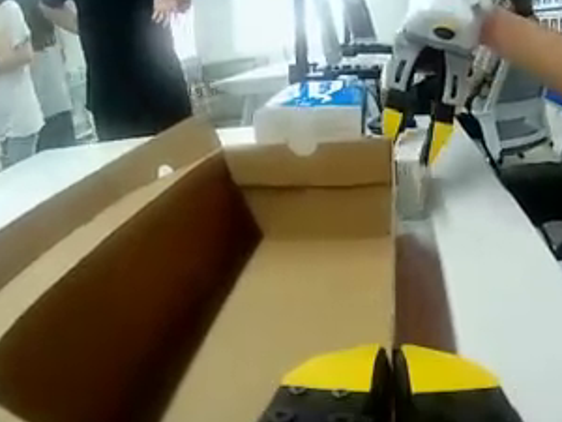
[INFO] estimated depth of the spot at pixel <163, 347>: 0.229 meters.
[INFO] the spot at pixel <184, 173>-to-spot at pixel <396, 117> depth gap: 0.086 meters.
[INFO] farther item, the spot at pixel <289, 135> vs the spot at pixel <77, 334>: The spot at pixel <289, 135>.
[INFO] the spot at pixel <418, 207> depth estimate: 0.355 meters.
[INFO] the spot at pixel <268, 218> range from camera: 0.358 meters.
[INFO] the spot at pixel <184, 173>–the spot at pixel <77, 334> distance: 0.150 meters.
